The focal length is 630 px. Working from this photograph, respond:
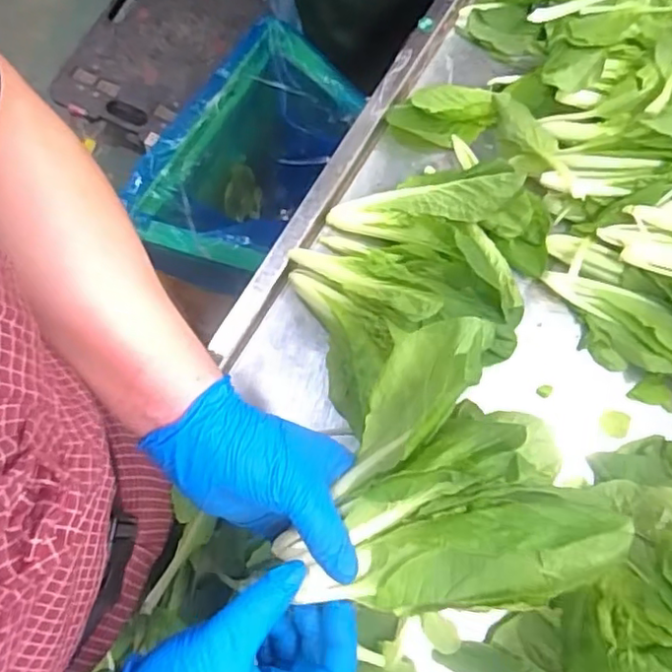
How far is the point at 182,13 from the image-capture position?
149.5 cm

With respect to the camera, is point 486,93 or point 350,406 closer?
point 350,406

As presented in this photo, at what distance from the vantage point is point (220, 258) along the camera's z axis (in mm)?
828

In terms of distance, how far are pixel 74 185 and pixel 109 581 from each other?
24.0 centimetres

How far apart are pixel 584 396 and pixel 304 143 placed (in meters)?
0.576

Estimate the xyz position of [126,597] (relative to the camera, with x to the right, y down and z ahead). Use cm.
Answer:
(-14.2, 17.8, 41.1)

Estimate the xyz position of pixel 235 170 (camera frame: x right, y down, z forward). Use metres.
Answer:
(-0.158, -0.255, 0.980)

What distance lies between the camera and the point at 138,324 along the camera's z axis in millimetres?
340

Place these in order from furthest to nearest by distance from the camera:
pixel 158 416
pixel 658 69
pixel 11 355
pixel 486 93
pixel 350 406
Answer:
pixel 486 93, pixel 658 69, pixel 350 406, pixel 158 416, pixel 11 355

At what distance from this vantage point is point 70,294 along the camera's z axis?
324 mm

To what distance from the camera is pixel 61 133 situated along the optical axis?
1.111 feet

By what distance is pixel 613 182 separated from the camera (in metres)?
0.565

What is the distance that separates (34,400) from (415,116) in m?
0.497

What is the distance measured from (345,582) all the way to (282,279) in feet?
1.006

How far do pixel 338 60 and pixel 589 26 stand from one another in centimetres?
41.5

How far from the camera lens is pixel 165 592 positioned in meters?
0.461

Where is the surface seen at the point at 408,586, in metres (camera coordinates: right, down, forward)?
(0.040, 0.138, 0.339)

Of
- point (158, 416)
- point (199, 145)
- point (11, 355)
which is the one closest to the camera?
point (11, 355)

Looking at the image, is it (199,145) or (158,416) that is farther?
(199,145)

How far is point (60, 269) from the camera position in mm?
322

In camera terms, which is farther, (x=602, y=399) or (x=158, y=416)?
(x=602, y=399)

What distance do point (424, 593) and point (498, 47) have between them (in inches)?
22.29

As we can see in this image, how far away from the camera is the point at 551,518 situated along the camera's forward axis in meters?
0.342
